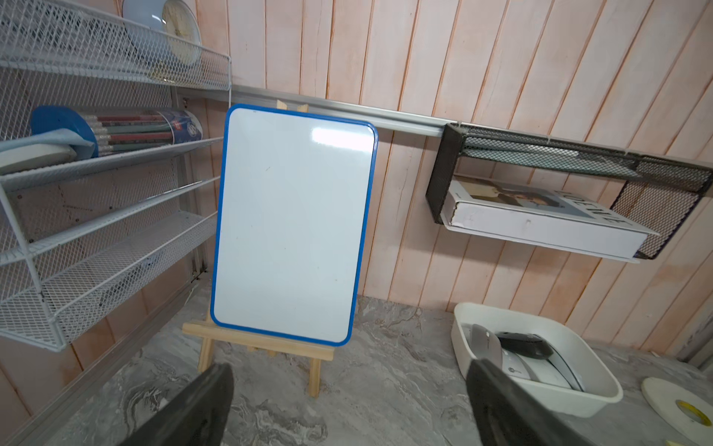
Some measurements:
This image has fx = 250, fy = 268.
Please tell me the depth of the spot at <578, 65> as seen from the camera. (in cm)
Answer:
40.3 cm
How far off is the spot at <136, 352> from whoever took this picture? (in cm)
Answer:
40.5 cm
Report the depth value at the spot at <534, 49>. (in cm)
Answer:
40.1 cm
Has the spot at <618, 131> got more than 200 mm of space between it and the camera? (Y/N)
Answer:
Y
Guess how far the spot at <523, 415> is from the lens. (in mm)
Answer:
67 mm
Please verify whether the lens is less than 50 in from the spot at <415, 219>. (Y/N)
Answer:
Y
